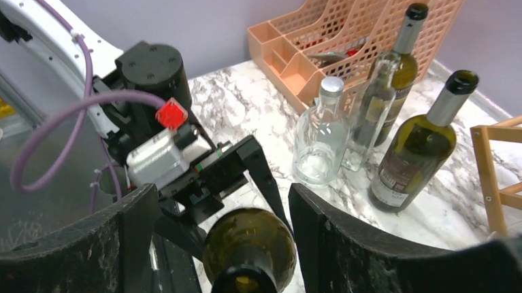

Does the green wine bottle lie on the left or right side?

Right

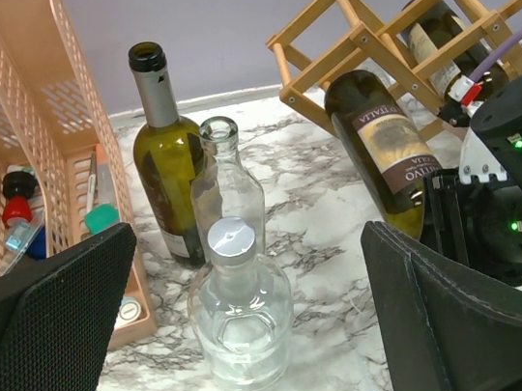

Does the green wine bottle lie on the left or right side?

Right

